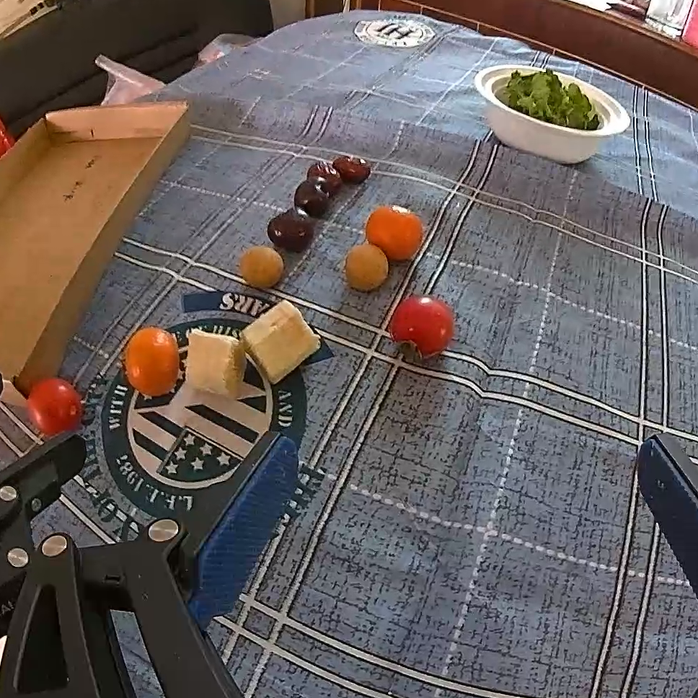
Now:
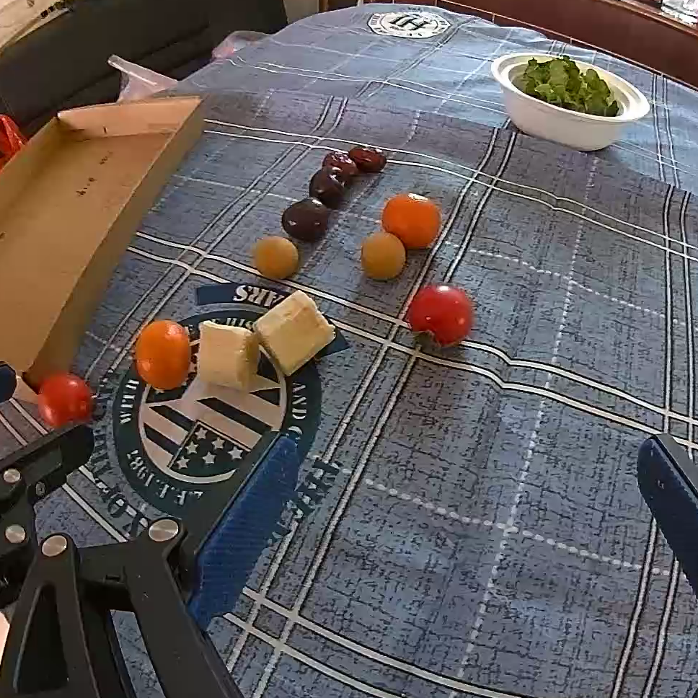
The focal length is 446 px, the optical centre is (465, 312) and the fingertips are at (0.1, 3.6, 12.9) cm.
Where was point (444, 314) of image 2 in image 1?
[427, 325]
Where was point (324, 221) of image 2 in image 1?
[308, 231]
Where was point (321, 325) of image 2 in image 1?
[307, 334]
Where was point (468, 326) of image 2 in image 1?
[449, 336]
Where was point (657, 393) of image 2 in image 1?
[632, 402]
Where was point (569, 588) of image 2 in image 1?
[547, 589]
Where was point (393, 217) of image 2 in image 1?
[376, 228]
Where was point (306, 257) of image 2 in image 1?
[290, 266]
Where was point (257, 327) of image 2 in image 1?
[243, 335]
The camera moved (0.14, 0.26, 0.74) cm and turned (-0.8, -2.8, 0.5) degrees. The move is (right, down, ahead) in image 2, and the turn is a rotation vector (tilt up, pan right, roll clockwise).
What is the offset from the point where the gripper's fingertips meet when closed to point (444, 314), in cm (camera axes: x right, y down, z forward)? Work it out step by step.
Match in image 1: (427, 325)
Lens distortion: small
With the camera's turn undone = (427, 325) rotated by (0.8, 2.8, -0.5) degrees = (449, 319)
Disparity in x = 449 - 444 = 5 px, too small to triangulate
Depth by eye ≈ 21.5 cm
Right of the camera = (x - centre x) * depth / focal length = (444 - 465) * 21.5 / 446 = -1.0 cm
Down from the camera = (y - centre y) * depth / focal length = (314 - 312) * 21.5 / 446 = 0.1 cm
From the fingertips = (right, down, depth) - fingertips = (-1.0, 0.1, 21.5) - (0.1, 3.6, 12.9) = (-1.1, -3.5, 8.6) cm
Would closing now pinch that exact spot? no
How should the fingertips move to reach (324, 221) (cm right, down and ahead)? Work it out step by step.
Match in image 1: (308, 231)
Lens distortion: small
With the camera's turn undone = (308, 231) rotated by (0.8, 2.8, -0.5) degrees = (331, 227)
Disparity in x = 331 - 324 = 7 px, too small to triangulate
Depth by eye ≈ 26.4 cm
Right of the camera ≈ -8.8 cm
Down from the camera ≈ -5.7 cm
From the fingertips = (right, down, depth) - fingertips = (-8.8, -5.7, 26.4) - (0.1, 3.6, 12.9) = (-8.9, -9.3, 13.5) cm
Would closing now pinch that exact spot? no
